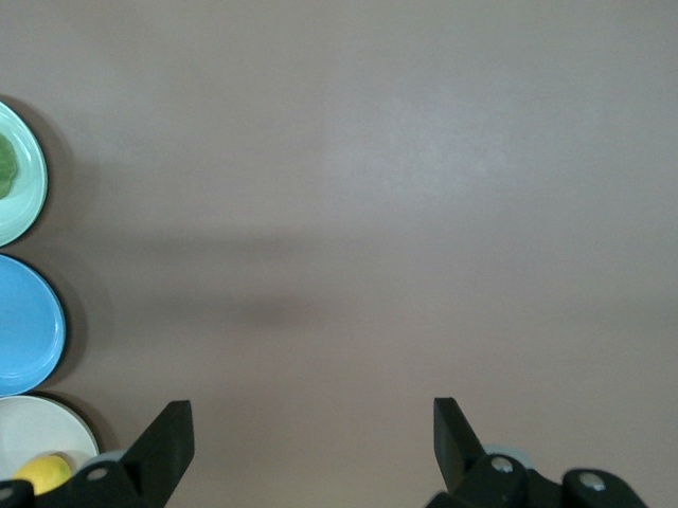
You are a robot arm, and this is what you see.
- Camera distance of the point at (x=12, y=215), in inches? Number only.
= 20.4
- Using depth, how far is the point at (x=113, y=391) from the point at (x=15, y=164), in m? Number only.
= 0.321
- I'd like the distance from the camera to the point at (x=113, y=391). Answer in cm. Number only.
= 56.5
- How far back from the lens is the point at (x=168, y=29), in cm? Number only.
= 48.7
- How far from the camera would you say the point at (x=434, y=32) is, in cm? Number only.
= 48.1
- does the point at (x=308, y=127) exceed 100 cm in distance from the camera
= No.
